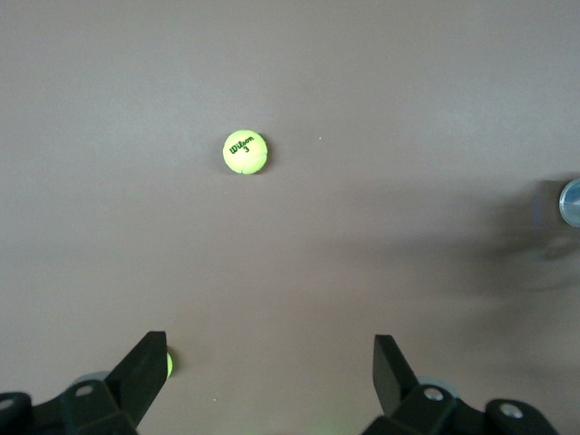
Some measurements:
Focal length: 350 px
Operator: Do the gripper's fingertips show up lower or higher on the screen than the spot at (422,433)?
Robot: higher
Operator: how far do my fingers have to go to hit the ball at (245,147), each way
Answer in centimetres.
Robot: 6.2 cm left, then 14.1 cm up, then 37.5 cm forward
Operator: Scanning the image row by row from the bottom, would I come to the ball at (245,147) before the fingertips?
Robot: no
